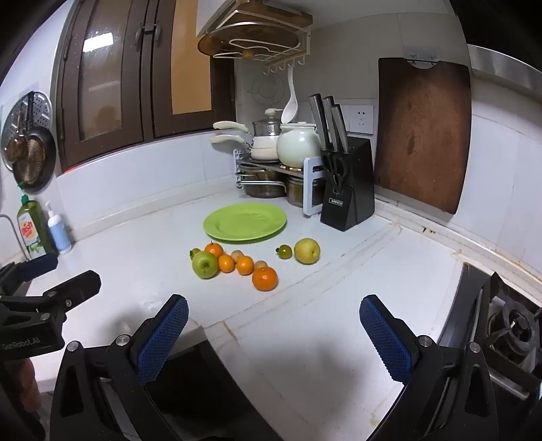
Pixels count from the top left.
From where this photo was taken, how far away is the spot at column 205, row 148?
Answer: approx. 28.8 in
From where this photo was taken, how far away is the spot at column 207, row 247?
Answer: approx. 16.4 in
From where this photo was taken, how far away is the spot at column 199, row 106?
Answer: approx. 27.9 in
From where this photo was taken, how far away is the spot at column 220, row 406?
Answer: approx. 7.2 in
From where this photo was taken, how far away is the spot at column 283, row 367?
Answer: approx. 8.7 in
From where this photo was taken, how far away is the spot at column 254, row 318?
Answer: approx. 11.6 in
